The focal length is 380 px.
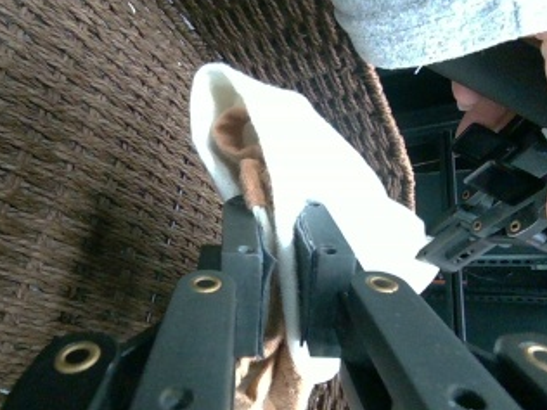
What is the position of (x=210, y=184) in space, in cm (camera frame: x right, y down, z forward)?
(-4.8, -1.6, 28.2)

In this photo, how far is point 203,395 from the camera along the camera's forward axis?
4.7 centimetres

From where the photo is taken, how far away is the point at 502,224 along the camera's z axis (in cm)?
19.6

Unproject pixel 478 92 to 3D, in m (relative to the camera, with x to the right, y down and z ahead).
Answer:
(0.085, -0.047, 0.165)

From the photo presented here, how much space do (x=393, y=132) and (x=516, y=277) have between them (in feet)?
5.825

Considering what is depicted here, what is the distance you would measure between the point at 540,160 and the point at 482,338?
1897 millimetres

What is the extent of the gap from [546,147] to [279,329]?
165mm

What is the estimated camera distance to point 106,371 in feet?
0.168

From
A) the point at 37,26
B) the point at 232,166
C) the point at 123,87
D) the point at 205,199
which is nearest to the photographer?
the point at 232,166

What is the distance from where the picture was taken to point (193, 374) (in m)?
0.050

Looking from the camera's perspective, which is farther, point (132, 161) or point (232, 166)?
point (132, 161)

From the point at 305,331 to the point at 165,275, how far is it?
16.9 centimetres

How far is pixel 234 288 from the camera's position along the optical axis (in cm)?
7.0

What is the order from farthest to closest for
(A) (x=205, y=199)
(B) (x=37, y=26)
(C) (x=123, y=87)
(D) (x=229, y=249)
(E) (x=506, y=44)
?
(A) (x=205, y=199) > (C) (x=123, y=87) > (B) (x=37, y=26) > (E) (x=506, y=44) > (D) (x=229, y=249)

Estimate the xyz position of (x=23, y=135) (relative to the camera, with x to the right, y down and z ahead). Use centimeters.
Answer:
(-11.6, -3.2, 16.4)

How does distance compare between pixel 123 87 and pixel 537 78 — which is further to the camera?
pixel 123 87

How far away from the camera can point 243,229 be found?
0.288ft

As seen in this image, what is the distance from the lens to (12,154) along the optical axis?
16.0cm

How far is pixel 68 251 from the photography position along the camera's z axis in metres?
0.179

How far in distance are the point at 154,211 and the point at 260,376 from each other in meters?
0.160

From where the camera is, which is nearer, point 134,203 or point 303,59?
point 134,203

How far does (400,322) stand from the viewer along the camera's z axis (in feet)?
0.210
